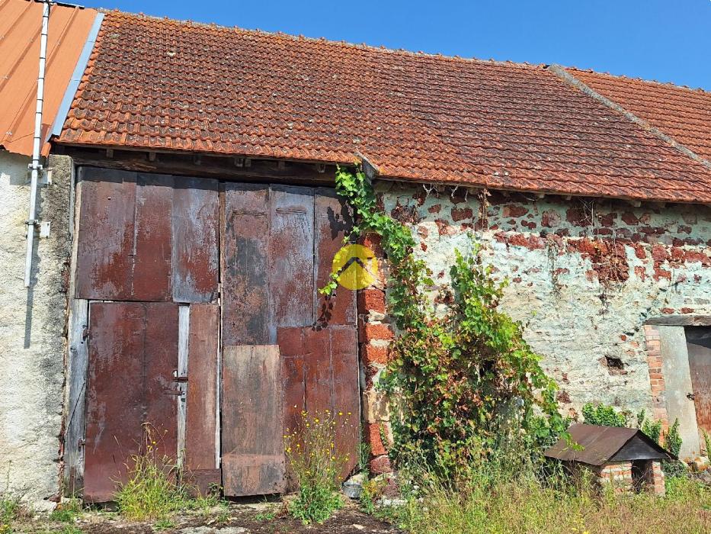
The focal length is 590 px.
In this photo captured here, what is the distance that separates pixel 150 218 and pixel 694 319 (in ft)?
20.3

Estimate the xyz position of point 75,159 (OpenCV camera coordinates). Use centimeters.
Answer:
(-258, -99, 538)

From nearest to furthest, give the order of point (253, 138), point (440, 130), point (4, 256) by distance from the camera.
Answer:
1. point (4, 256)
2. point (253, 138)
3. point (440, 130)

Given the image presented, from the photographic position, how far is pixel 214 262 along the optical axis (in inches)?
223

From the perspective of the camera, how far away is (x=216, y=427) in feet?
17.7

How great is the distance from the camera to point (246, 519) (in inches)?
195

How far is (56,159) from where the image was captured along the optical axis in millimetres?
5246

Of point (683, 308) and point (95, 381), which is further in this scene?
point (683, 308)

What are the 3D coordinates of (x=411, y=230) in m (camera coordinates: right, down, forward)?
(0.60, -0.39, 6.21)

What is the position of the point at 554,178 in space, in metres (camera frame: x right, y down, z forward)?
(2.26, -1.00, 6.64)

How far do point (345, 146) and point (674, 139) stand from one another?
5211 mm

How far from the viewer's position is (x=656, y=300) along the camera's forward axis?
6875 mm

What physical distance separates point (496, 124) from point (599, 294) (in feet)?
8.73

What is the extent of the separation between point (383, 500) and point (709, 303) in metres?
4.67

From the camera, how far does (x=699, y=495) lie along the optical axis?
18.5ft

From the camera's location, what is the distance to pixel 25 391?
488 cm

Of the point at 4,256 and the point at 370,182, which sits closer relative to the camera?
the point at 4,256

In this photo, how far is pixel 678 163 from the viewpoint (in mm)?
7633

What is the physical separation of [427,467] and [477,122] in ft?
14.9

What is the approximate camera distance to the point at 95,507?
16.3 ft

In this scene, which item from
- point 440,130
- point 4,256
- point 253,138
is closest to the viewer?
point 4,256

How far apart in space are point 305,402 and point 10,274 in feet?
9.29

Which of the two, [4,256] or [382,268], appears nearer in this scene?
[4,256]
